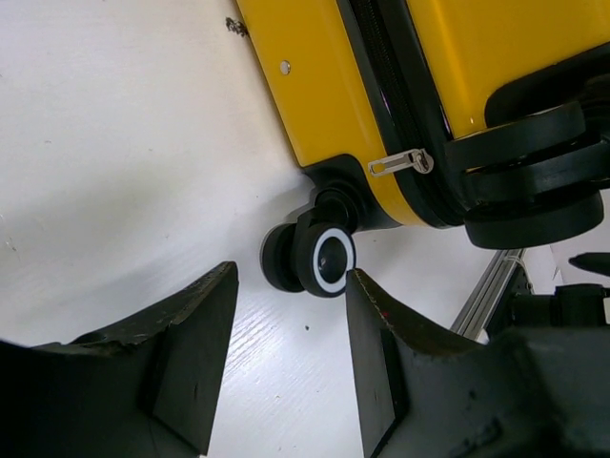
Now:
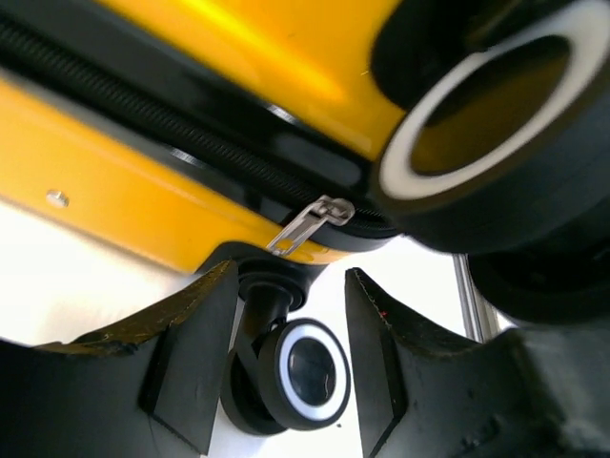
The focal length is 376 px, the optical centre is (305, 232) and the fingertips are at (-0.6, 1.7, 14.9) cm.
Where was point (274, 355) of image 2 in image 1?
[314, 238]
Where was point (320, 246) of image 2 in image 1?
[395, 185]
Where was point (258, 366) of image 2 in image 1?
[303, 236]
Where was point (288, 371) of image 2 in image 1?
[318, 254]
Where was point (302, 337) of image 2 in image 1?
[335, 236]
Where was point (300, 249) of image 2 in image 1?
[383, 178]
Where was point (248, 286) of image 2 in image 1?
[325, 194]
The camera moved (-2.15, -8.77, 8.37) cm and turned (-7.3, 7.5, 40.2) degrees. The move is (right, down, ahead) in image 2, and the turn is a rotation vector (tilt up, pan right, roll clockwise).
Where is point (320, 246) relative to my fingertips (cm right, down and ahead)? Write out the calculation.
Match in image 1: (395, 185)
Lens distortion: small
With the camera's turn undone = (395, 185) rotated by (7.3, -7.5, -40.2) degrees = (282, 108)
Shift in y = 108 − 246 = -138 px
Pixels from centre = 108 − 232 = -124 px
Depth = (focal length × move down − pixels from centre × move ahead) ÷ shift = (376 × (-8.77) − (-124) × 8.37) ÷ (-138) = (-3297.52 − (-1037.88)) ÷ (-138) = -2259.64 ÷ (-138) = 16.4 cm
Right of the camera = (x − centre x) × depth ÷ focal length = (320 − 305) × 16.4 ÷ 376 = 0.7 cm
Down from the camera = (y − centre y) × depth ÷ focal length = (246 − 232) × 16.4 ÷ 376 = 0.6 cm
From the fingertips = (right, down, depth) − fingertips = (0.7, 0.6, 16.4) − (-0.6, 1.7, 14.9) = (1.3, -1.1, 1.5) cm
Would closing now pinch that exact spot? no
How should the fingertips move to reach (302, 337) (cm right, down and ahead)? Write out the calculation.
Match in image 1: (335, 236)
Lens distortion: small
With the camera's turn undone = (335, 236) rotated by (7.3, -7.5, -40.2) degrees = (269, 188)
Shift in y = 188 − 337 = -149 px
Pixels from centre = 188 − 232 = -44 px
Depth = (focal length × move down − pixels from centre × move ahead) ÷ shift = (376 × (-8.77) − (-44) × 8.37) ÷ (-149) = (-3297.52 − (-368.28)) ÷ (-149) = -2929.24 ÷ (-149) = 19.7 cm
Right of the camera = (x − centre x) × depth ÷ focal length = (302 − 305) × 19.7 ÷ 376 = -0.2 cm
Down from the camera = (y − centre y) × depth ÷ focal length = (337 − 232) × 19.7 ÷ 376 = 5.5 cm
From the fingertips = (right, down, depth) − fingertips = (-0.2, 5.5, 19.7) − (-0.6, 1.7, 14.9) = (0.4, 3.8, 4.8) cm
Would closing now pinch that exact spot? no
